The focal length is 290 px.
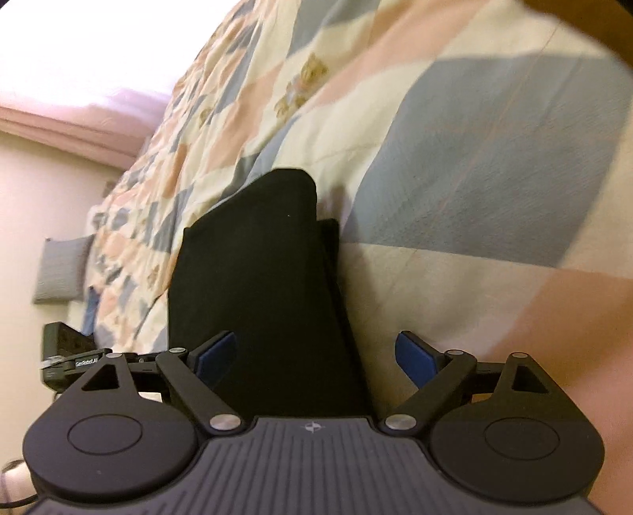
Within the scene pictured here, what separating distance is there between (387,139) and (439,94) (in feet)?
0.147

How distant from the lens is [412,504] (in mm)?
34

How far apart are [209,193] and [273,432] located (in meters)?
0.394

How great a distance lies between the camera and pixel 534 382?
6.6 centimetres

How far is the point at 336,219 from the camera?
0.619 feet

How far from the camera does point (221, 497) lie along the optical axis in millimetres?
36

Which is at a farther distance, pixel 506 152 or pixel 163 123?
pixel 163 123

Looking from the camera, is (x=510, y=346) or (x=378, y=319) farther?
(x=378, y=319)

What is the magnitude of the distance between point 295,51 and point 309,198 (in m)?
0.249

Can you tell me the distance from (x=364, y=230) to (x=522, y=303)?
0.097m

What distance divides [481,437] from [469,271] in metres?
0.093

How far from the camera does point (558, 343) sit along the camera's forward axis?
0.090 m

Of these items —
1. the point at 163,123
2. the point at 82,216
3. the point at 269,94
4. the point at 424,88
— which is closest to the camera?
the point at 424,88

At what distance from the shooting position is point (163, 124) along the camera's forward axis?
3.221 feet

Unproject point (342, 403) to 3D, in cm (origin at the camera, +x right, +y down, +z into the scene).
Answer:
(1.3, 6.3, 13.0)

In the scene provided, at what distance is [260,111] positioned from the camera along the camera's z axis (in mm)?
339

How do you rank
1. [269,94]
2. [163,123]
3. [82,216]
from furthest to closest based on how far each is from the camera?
[82,216], [163,123], [269,94]

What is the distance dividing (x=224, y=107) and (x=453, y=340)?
18.94 inches

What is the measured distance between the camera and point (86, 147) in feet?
5.149

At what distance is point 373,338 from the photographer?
0.157m

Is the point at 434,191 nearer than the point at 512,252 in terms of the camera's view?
No

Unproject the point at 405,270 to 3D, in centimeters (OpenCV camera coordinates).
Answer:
(4.7, 0.0, 14.9)

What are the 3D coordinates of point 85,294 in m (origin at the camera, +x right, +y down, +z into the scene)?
(-1.267, 0.131, 1.271)
